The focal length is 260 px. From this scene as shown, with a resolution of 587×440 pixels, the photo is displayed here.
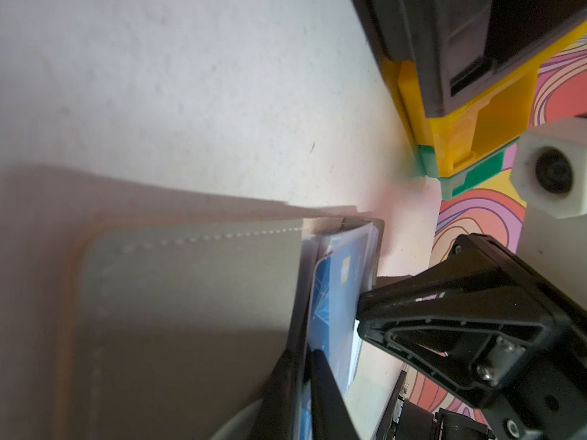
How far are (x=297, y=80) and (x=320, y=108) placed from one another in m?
0.015

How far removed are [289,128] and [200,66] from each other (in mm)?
29

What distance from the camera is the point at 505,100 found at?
0.667 feet

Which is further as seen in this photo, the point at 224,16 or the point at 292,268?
the point at 292,268

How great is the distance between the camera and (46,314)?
38mm

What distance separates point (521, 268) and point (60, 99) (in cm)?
19.6

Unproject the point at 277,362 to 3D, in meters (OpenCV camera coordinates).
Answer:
(-0.005, 0.044, 0.086)

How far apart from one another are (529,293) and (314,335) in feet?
0.359

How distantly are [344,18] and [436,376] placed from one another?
16.6 centimetres

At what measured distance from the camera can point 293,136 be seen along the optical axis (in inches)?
2.90

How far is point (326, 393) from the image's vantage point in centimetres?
7.1

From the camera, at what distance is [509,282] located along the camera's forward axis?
0.431 ft

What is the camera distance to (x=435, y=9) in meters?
0.071

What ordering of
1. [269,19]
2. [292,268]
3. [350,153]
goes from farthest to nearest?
1. [350,153]
2. [292,268]
3. [269,19]

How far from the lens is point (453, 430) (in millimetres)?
373

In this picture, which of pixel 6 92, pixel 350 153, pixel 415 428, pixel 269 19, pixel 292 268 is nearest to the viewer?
pixel 6 92

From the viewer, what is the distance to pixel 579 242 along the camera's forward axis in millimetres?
113

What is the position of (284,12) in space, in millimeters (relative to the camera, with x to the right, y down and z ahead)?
(-2, -46, 62)

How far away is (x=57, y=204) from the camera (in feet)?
0.118

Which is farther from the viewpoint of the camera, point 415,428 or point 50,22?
point 415,428

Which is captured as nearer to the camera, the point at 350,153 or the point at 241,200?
the point at 241,200

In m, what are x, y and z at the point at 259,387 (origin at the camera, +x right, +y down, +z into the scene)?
(-0.010, 0.047, 0.078)

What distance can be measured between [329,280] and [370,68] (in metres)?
0.091
